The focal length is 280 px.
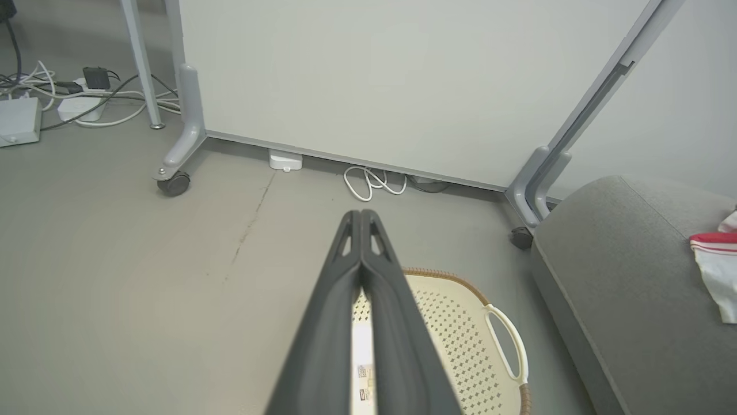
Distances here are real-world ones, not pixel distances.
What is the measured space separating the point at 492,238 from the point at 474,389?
1.519 feet

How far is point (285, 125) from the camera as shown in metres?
0.731

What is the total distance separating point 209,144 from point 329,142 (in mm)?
358

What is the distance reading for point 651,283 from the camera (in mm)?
400

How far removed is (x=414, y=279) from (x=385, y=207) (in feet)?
1.133

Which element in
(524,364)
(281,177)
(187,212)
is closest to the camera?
(524,364)

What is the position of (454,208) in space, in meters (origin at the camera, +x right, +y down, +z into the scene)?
(0.262, 0.031, 0.862)

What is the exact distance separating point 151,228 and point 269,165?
1.082 ft

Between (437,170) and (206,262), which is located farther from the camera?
(437,170)

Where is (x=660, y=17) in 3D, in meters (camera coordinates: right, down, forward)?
(0.634, -0.397, 0.567)

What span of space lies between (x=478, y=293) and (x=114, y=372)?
56.6 cm

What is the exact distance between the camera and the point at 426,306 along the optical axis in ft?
1.652

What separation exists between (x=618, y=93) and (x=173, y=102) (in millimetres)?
1294

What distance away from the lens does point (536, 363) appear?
1.796 ft

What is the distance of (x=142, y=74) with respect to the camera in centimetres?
72.5

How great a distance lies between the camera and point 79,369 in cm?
37.7

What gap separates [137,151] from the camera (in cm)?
72.6

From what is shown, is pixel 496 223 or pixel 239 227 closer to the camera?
pixel 239 227

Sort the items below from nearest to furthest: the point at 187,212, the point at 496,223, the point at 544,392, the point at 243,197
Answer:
the point at 544,392 < the point at 187,212 < the point at 243,197 < the point at 496,223

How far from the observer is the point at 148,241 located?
548 mm

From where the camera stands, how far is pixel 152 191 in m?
0.640

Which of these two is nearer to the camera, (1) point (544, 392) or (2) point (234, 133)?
(1) point (544, 392)

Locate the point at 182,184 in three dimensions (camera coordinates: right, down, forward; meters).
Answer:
(-0.438, -0.033, 0.649)
